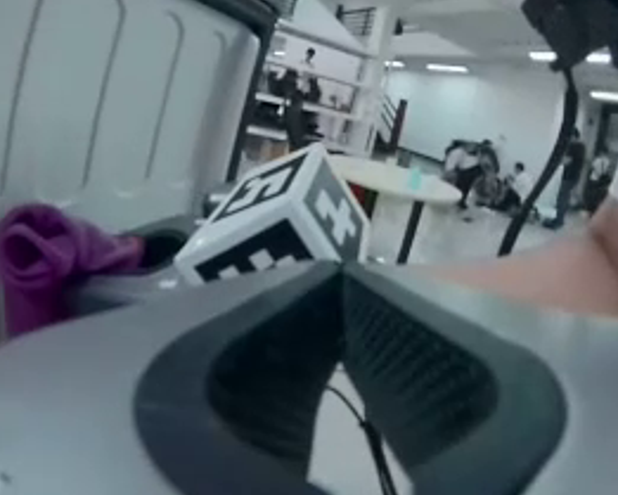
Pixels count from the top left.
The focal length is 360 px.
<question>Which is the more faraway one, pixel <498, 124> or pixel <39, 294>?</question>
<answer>pixel <498, 124></answer>
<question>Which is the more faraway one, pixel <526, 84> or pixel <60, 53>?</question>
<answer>pixel <526, 84></answer>
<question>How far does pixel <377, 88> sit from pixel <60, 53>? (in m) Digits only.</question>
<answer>4.21</answer>
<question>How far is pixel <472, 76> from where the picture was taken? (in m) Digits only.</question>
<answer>3.87</answer>
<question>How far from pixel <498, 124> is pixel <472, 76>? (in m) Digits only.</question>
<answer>0.71</answer>
